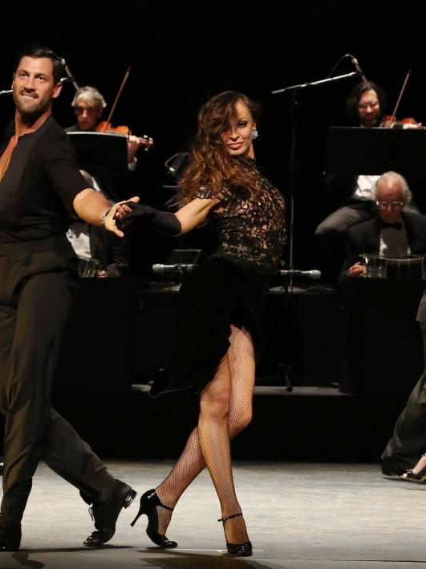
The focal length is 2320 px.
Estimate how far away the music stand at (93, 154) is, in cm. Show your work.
Edges: (69, 140), (127, 140)
True size across the view ≈ 33.8 cm
Size in the image = 127 - 69 = 58 px
Depth = focal length * true size / size in the image = 2320 * 33.8 / 58 = 1352.0 cm
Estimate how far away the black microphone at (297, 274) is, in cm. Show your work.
Edges: (278, 274), (321, 274)
True size across the view ≈ 24.8 cm
Size in the image = 321 - 278 = 43 px
Depth = focal length * true size / size in the image = 2320 * 24.8 / 43 = 1338.0 cm
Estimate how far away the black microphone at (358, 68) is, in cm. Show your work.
Edges: (349, 53), (367, 82)
True size across the view ≈ 22.4 cm
Size in the image = sqrt((367 - 349)^2 + (82 - 53)^2) = 34 px
Depth = focal length * true size / size in the image = 2320 * 22.4 / 34 = 1528.5 cm
